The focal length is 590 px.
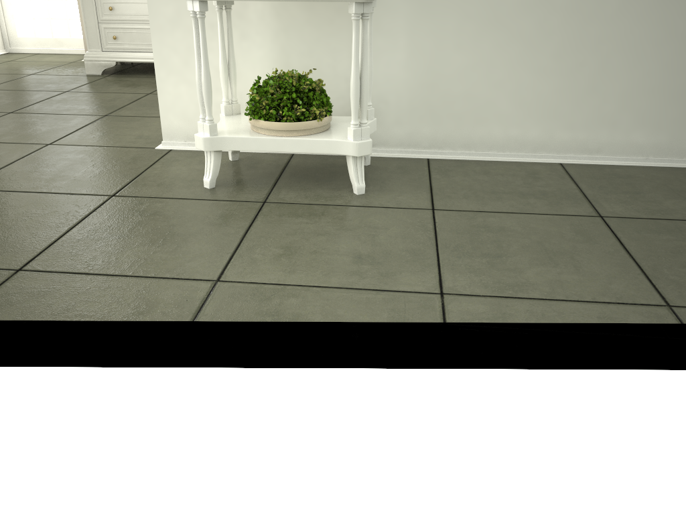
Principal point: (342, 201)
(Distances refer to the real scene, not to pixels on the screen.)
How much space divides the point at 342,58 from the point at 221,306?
4.66 ft

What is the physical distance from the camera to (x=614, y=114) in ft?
8.37

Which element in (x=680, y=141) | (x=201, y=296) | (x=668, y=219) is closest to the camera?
(x=201, y=296)

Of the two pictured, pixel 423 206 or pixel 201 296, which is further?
pixel 423 206

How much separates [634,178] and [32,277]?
7.34 feet

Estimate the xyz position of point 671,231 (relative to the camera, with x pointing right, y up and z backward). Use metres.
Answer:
(1.09, -0.10, -1.96)

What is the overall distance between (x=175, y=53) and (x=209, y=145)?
658 mm

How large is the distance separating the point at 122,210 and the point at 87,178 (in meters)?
0.43

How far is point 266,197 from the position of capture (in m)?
2.23

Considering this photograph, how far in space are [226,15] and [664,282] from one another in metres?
1.85

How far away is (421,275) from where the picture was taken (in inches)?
65.9

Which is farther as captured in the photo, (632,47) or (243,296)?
(632,47)

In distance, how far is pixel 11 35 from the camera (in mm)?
5644

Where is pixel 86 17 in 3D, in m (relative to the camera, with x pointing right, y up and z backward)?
(-1.95, 1.39, -4.49)

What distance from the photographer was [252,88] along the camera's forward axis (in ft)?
7.56

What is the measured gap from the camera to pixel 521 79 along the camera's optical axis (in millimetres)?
2537

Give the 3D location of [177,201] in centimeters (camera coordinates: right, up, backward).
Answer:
(-61, 0, -219)

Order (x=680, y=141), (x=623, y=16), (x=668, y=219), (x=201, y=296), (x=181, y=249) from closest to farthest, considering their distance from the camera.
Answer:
(x=201, y=296), (x=181, y=249), (x=668, y=219), (x=623, y=16), (x=680, y=141)

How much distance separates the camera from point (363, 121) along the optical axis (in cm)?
218

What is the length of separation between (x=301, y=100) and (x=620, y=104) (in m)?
1.37

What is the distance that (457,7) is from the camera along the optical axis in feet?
8.06

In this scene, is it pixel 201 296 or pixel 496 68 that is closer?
pixel 201 296

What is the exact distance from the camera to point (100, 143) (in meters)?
2.87
